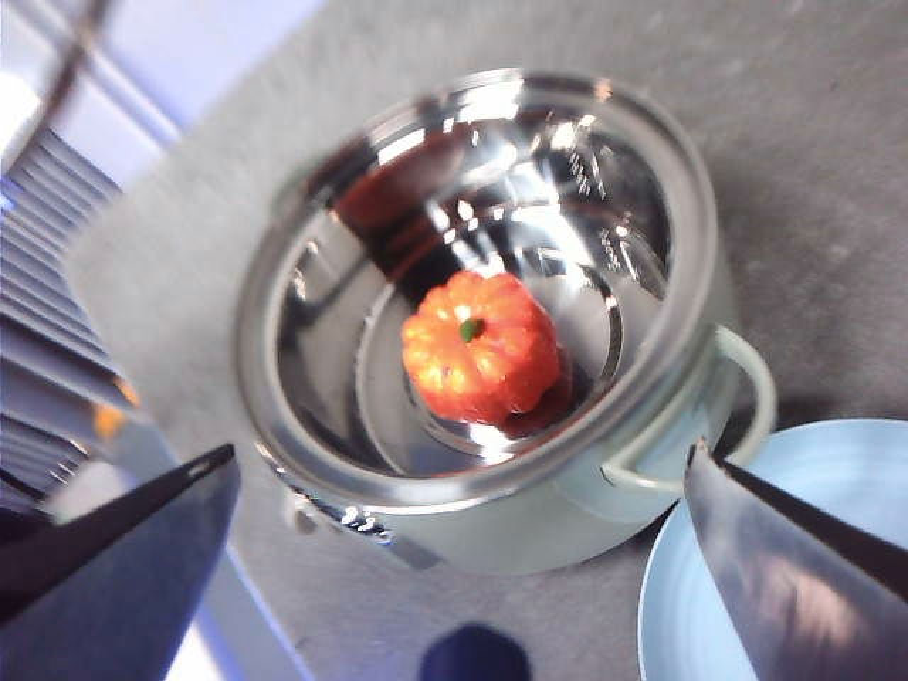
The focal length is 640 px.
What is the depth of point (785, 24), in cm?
46.1
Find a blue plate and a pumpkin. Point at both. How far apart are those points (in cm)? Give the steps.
Blue plate: pixel (846, 467), depth ≈ 30.7 cm
Pumpkin: pixel (480, 346), depth ≈ 30.4 cm
Difference across the image ≈ 18.4 cm
Depth difference = 30.7 - 30.4 = 0.3 cm
Distance = √(difference across the image² + depth difference²) = √(18.4² + 0.3²) = 18.4 cm
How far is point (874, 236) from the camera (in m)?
0.363
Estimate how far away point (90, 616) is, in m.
0.078
